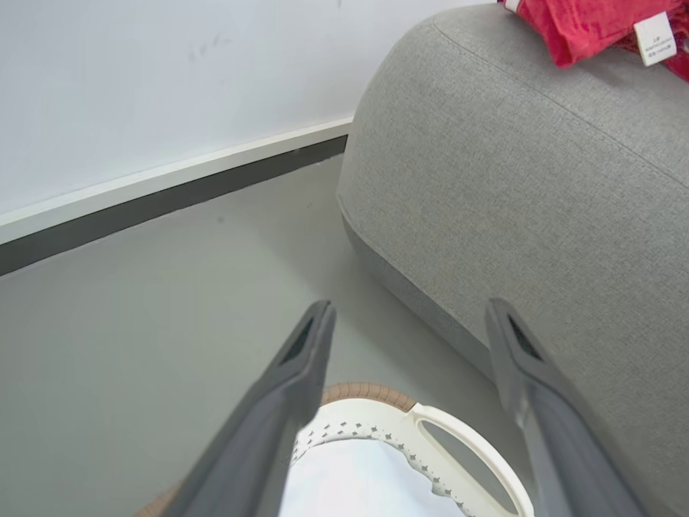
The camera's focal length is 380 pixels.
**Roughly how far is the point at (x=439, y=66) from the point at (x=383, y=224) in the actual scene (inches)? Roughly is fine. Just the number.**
6

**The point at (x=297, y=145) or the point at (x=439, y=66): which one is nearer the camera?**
point at (x=439, y=66)

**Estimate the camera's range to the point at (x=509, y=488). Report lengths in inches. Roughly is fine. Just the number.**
9

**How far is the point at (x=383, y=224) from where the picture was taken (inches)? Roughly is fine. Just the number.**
16

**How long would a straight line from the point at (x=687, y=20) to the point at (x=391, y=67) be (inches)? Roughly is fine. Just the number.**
10

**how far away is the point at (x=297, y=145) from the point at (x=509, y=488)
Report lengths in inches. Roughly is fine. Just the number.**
22

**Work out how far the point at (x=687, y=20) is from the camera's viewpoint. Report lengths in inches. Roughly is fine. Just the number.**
10

